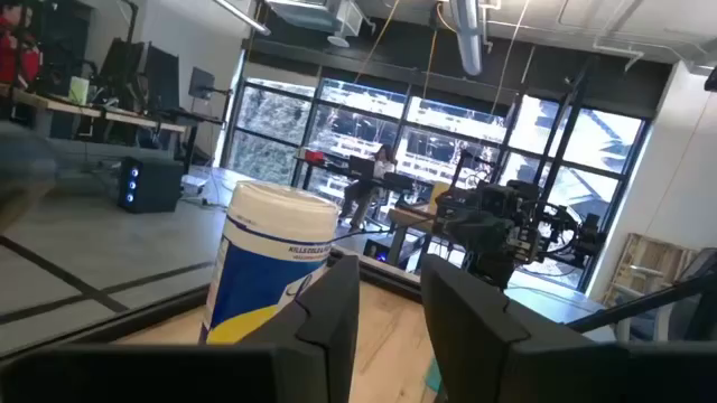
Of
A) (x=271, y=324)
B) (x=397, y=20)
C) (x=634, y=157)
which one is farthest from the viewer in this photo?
(x=397, y=20)

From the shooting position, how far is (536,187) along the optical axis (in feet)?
2.154

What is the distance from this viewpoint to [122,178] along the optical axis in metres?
3.389

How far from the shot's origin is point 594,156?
3.998 metres

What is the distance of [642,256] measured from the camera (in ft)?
11.955

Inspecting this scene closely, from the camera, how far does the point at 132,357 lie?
0.113 feet

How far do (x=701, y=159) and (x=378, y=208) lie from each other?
10.590ft

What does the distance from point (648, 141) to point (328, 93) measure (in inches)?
147.47

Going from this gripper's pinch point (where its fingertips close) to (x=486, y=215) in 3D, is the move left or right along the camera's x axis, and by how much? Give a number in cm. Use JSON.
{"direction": "right", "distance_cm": 19.6}

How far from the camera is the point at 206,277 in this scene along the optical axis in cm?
252.3

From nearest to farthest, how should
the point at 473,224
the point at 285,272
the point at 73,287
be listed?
the point at 285,272
the point at 473,224
the point at 73,287

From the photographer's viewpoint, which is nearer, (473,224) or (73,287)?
(473,224)

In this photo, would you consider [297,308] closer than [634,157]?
Yes

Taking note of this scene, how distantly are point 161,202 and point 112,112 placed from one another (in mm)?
916

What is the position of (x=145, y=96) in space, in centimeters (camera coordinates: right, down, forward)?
(-221.7, -111.2, 369.7)

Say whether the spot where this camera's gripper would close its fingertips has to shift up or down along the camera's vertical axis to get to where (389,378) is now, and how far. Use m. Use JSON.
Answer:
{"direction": "down", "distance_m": 0.205}

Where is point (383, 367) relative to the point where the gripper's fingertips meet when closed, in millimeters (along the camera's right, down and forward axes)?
(21, 201, 378)

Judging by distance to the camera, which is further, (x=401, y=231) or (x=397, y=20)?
(x=397, y=20)

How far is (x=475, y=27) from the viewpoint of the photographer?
314.9 cm

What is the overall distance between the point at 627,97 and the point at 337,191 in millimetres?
3429

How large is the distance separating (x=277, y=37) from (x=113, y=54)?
2.353 metres

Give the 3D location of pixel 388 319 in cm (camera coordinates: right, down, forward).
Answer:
(4.8, 20.2, 63.7)

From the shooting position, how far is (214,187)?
4741mm

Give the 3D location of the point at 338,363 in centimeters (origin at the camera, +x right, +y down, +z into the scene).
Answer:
(-0.4, 2.9, 6.7)

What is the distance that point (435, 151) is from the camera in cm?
448.5

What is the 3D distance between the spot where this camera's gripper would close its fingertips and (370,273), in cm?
71.6

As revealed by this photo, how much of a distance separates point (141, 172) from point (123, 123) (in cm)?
63.5
